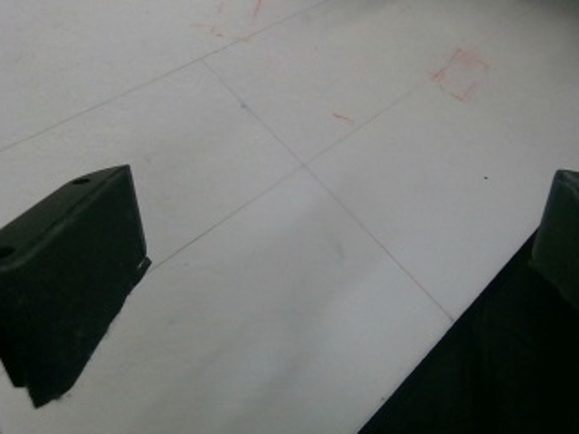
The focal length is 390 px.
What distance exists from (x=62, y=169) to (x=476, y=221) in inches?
8.30

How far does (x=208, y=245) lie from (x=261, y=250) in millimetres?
24

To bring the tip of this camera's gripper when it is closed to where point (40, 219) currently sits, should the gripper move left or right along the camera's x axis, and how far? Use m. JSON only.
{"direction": "left", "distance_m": 0.052}

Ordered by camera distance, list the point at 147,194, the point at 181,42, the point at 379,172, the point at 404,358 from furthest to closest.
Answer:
1. the point at 181,42
2. the point at 379,172
3. the point at 147,194
4. the point at 404,358

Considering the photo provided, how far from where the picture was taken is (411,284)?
0.611 ft

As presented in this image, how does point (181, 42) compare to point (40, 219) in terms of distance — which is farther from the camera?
point (181, 42)

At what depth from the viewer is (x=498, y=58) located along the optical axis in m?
0.269

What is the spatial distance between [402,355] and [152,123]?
16.8 centimetres

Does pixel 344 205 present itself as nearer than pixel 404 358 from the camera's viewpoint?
No

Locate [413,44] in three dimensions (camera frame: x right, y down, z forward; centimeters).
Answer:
(8.5, -11.9, 26.4)

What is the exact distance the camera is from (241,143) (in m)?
0.211

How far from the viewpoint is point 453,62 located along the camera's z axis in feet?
0.856

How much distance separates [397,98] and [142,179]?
15.5cm

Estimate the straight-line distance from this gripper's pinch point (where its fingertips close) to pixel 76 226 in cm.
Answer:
6.2

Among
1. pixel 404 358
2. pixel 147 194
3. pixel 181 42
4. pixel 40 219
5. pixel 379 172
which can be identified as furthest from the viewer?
pixel 181 42

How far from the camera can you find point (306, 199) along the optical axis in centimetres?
20.0

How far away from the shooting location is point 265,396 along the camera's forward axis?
157 millimetres

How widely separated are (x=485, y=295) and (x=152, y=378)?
156 millimetres

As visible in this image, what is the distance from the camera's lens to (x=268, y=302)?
174mm

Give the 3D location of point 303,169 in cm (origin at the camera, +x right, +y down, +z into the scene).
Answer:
(0.7, -2.5, 20.8)

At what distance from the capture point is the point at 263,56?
24.1 cm

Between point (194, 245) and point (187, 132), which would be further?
point (187, 132)

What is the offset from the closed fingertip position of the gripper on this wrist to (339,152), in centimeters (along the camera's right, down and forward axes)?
(1.6, -3.1, 10.8)

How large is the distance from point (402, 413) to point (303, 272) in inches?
2.89

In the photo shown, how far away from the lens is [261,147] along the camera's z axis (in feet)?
0.693

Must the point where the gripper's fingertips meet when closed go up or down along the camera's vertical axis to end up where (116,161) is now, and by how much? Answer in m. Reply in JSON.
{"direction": "up", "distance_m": 0.022}

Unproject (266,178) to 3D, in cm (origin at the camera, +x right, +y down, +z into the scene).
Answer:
(-1.1, -2.0, 20.3)
